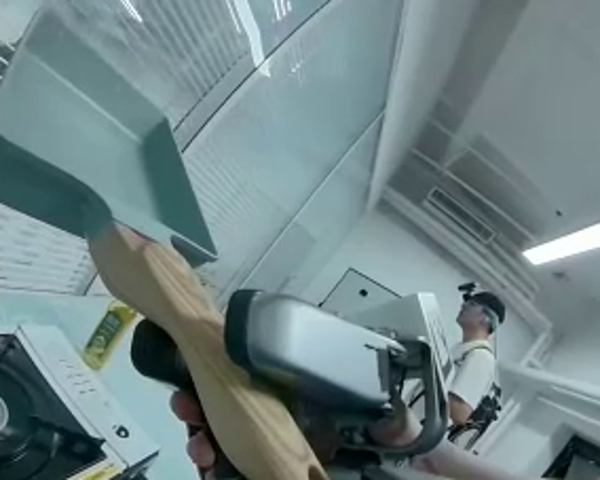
Comparing how far the spot at x=362, y=161 and the spot at x=191, y=322 are from the camera, the farther is the spot at x=362, y=161.
The direct distance between the spot at x=174, y=447 and the spot at x=191, y=322 works out to 50 cm.
The distance between the camera and the spot at x=434, y=79 comes out to 225 cm.
The spot at x=575, y=94 appears at a camera distance of 173 cm.
The spot at x=144, y=415 appears at a camera distance of 47 cm.
The spot at x=434, y=79 lies at a distance from the spot at x=575, y=94 of about 99 cm.
